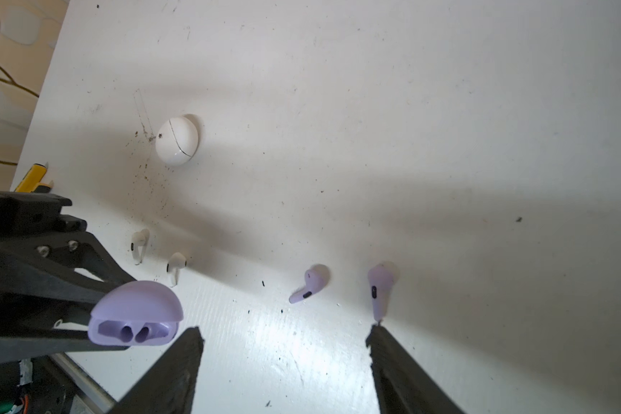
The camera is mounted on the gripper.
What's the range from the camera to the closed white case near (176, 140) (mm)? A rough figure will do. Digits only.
245

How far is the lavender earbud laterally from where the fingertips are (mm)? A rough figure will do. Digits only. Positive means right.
+69

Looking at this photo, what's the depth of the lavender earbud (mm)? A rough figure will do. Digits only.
168

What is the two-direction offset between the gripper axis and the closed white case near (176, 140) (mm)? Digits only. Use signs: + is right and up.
(-106, +30)

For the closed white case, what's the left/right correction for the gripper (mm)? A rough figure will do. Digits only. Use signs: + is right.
-106

